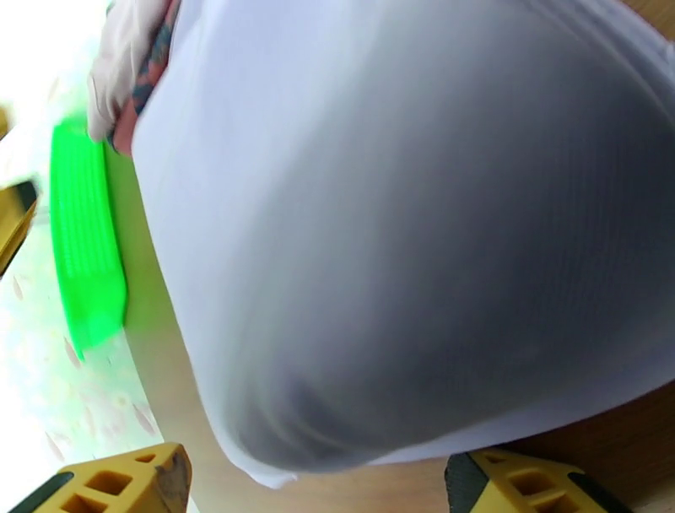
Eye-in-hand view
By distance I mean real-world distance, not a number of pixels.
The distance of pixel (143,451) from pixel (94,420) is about 58.1cm.
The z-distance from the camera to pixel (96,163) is 42.3cm.
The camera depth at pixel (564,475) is 6.0cm.
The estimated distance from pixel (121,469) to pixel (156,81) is 26.1cm.
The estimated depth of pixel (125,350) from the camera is 57.3cm.
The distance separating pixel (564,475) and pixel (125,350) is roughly 67.9cm.
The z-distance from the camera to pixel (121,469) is 6.5cm.
